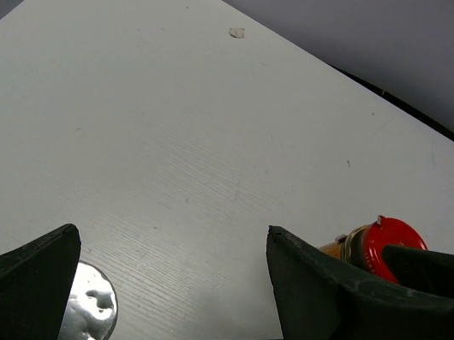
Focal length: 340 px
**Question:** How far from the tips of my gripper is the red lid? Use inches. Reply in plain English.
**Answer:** Straight-line range from the fingertips to the red lid: 9.0 in.

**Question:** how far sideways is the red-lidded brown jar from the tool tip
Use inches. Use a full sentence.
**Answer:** The arm's lateral step to align the jaws with the red-lidded brown jar is 6.1 in to the right.

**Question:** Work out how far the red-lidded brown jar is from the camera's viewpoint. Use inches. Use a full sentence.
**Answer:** The distance from the camera to the red-lidded brown jar comes out to 11.4 in.

